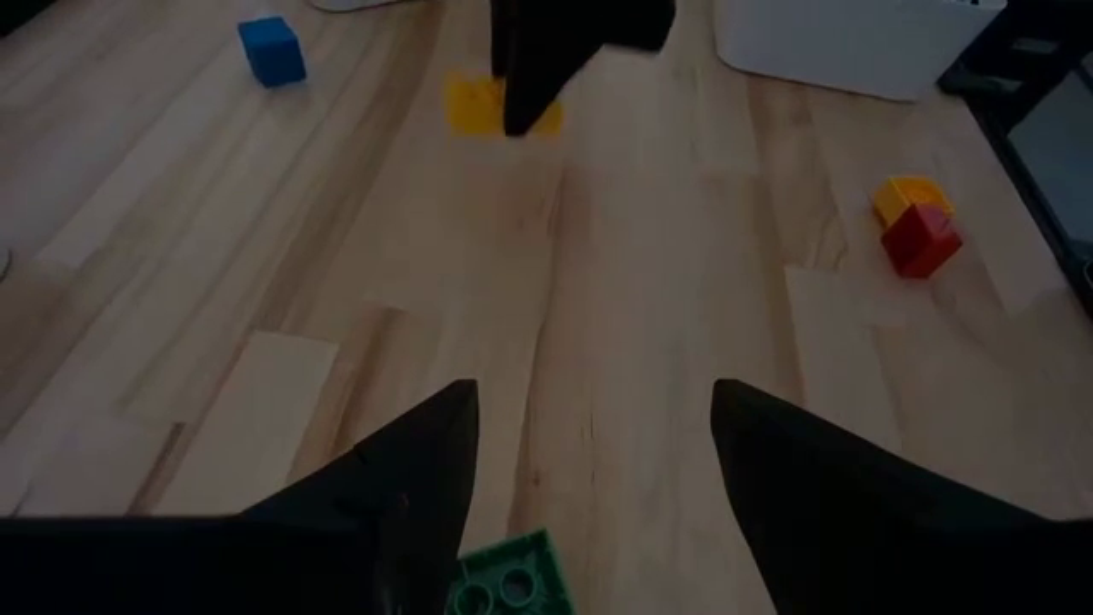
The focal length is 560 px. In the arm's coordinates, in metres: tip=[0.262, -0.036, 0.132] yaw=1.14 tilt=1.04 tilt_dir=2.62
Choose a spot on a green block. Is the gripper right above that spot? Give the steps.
Green block: pixel (509, 581)
Spot straight below the gripper: (533, 567)
Error right in the image ≈ -0.008 m
Error up in the image ≈ -0.005 m
Image right, in the arm's axes = (cos(yaw), sin(yaw)) = (cos(1.14), sin(1.14)) = (0.418, 0.909)
Image up, in the arm's axes = (-sin(yaw), cos(yaw)) = (-0.909, 0.418)
Move = error right × image right + error up × image up = -0.008 × (0.418, 0.909) + (-0.005) × (-0.909, 0.418) = (0.001, -0.009) m
New position = tip + move = (0.262, -0.036) + (0.001, -0.009) = (0.263, -0.045) m
Distance to move = √(0.001² + (-0.009)²) = 0.009 m
Lined up (within 0.02 m)? 0.009 < 0.02, so yes
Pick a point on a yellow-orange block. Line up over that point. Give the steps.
Yellow-orange block: pixel (905, 190)
Spot straight below the gripper: (533, 567)
Error right in the image ≈ 0.233 m
Error up in the image ≈ 0.227 m
Image right, in the arm's axes = (cos(yaw), sin(yaw)) = (cos(1.14), sin(1.14)) = (0.418, 0.909)
Image up, in the arm's axes = (-sin(yaw), cos(yaw)) = (-0.909, 0.418)
Move = error right × image right + error up × image up = 0.233 × (0.418, 0.909) + 0.227 × (-0.909, 0.418) = (-0.109, 0.307) m
New position = tip + move = (0.262, -0.036) + (-0.109, 0.307) = (0.153, 0.271) m
Distance to move = √((-0.109)² + 0.307²) = 0.326 m
Lined up to begin with (within 0.02 m)? 0.326 ≥ 0.02, so no
